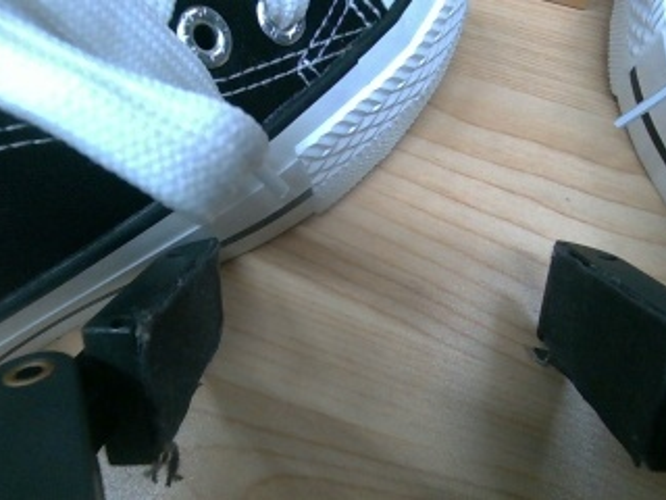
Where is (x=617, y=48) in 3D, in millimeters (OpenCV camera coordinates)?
(87, -62, 137)

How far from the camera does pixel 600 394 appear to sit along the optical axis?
7.4 cm

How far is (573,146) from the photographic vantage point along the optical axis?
0.424ft

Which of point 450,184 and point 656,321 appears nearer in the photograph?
point 656,321

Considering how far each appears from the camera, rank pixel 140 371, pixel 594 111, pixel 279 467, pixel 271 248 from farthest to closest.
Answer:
pixel 594 111
pixel 271 248
pixel 279 467
pixel 140 371

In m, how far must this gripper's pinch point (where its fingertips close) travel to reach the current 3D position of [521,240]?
0.039

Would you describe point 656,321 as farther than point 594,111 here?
No

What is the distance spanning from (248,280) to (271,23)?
2.32 inches

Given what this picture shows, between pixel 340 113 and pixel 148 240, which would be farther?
pixel 340 113

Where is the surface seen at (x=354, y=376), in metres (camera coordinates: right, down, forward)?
(0.005, 0.028, 0.099)

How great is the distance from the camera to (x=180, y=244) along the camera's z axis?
86mm

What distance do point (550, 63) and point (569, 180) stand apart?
0.047 meters

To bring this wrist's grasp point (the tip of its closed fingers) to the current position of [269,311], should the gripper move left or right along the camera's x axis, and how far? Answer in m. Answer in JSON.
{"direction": "left", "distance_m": 0.025}

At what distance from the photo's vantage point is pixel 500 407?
9.6 cm

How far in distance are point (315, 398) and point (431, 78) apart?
8.9 cm

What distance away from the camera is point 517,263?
112 millimetres

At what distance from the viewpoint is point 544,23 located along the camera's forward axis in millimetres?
156

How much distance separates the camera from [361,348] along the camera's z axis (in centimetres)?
10.2

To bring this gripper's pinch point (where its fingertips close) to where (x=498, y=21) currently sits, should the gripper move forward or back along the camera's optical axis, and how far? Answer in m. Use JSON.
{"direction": "forward", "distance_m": 0.044}

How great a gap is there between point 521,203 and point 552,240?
0.013 m

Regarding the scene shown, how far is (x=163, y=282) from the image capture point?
0.234 ft

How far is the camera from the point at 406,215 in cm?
11.9

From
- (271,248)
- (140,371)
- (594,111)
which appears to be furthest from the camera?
(594,111)

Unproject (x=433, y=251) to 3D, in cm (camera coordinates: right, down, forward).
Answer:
(2.5, 0.0, 11.4)

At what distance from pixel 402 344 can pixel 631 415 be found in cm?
4.6

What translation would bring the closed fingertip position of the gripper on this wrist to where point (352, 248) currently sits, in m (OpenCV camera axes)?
(-0.005, -0.007, 0.002)

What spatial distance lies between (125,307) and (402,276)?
0.066 meters
